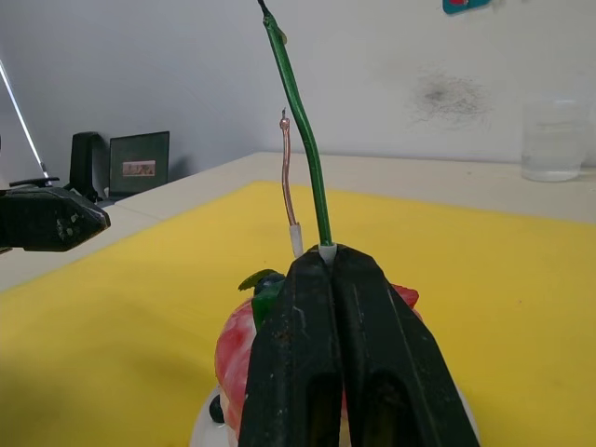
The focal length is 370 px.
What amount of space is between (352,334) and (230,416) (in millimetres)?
87

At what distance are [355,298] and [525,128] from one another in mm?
524

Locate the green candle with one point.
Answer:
(306, 140)

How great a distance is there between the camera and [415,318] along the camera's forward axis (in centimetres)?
6.8

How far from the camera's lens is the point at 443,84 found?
59.1 cm

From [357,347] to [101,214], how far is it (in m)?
0.137

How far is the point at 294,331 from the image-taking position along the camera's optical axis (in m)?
0.064

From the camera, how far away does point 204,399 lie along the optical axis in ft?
0.642

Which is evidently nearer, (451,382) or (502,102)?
(451,382)

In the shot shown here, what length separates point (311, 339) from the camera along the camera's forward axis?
62 mm

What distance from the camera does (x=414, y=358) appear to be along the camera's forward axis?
60 millimetres

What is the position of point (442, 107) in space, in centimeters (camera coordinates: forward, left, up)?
(60.4, -24.4, 19.0)

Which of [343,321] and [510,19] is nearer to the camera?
[343,321]

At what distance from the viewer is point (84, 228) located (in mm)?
158

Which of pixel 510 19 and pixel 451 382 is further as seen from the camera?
pixel 510 19

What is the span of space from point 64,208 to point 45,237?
0.79 inches

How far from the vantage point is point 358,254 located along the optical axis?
8.9 cm

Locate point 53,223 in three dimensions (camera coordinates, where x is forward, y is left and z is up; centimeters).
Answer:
(16.2, 10.8, -0.1)
